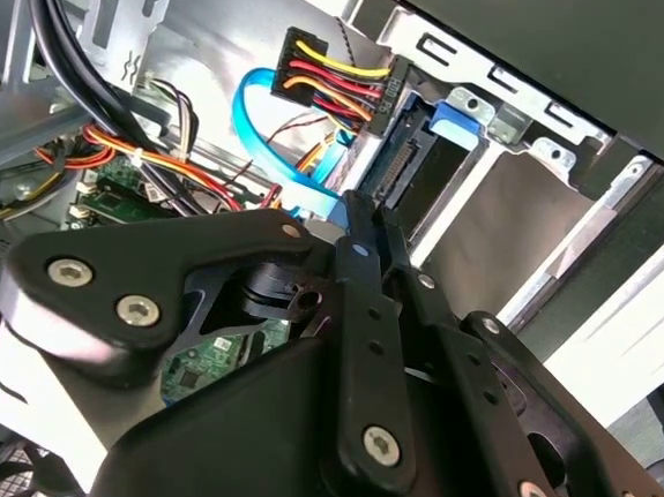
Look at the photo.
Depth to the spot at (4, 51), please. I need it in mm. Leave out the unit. 259
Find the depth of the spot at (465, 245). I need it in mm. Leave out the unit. 294
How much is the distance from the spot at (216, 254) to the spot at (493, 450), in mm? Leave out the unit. 61
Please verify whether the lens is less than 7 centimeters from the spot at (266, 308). no
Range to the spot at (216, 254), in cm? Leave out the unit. 9.2
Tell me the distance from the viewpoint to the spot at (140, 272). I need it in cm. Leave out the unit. 7.8
